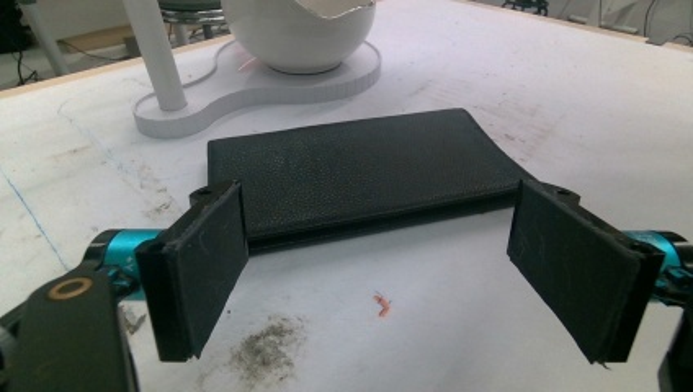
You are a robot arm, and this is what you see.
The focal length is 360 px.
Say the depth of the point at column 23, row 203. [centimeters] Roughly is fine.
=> 21
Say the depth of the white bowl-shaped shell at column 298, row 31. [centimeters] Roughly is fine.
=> 28
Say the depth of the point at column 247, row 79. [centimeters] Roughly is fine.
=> 32
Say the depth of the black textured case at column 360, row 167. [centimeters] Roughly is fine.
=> 22
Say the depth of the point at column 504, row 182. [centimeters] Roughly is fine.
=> 21
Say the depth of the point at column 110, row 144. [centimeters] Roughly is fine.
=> 26
